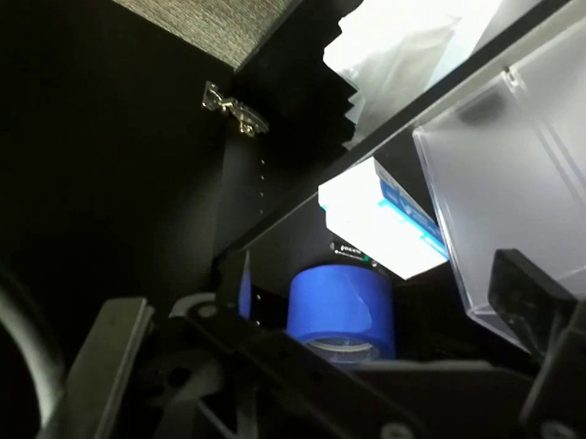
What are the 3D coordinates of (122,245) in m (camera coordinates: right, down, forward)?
(-0.175, 0.027, 0.462)

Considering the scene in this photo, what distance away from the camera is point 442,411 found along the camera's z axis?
0.268 ft

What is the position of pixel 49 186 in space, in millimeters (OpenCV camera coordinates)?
(-246, -34, 454)

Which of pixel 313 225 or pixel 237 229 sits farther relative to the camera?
pixel 237 229

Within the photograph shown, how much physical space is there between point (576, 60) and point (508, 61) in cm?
4.1

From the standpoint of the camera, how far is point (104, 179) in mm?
491

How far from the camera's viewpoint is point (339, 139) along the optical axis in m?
0.751

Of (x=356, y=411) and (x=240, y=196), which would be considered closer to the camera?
(x=356, y=411)

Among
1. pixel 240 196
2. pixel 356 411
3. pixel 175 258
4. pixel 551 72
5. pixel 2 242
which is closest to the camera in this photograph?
pixel 356 411

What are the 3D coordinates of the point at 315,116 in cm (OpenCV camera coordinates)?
(3.9, -17.4, 75.4)

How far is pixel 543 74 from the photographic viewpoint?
0.926 ft

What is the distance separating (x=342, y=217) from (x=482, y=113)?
0.124 m

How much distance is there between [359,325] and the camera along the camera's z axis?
0.420 meters

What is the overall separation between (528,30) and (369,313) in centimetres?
26.6

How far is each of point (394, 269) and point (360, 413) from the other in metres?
0.326

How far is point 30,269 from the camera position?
1.323ft

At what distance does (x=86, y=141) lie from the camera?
1.662 feet

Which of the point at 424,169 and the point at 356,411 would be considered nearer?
the point at 356,411

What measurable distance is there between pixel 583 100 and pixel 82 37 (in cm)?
58.3

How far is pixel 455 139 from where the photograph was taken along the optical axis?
31.8cm

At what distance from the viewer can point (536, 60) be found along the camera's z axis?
28.8cm

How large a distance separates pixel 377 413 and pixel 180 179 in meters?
0.505

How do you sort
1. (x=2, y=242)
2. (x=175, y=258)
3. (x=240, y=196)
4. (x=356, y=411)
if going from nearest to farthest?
(x=356, y=411)
(x=2, y=242)
(x=175, y=258)
(x=240, y=196)
